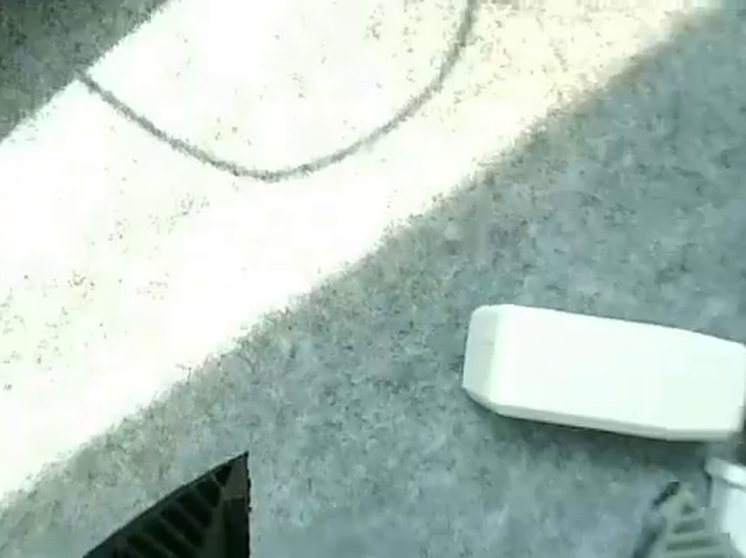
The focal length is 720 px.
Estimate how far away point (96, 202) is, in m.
0.183
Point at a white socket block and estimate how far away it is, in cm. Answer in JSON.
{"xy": [611, 373], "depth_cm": 13.4}
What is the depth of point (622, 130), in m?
0.162
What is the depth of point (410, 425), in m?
0.168
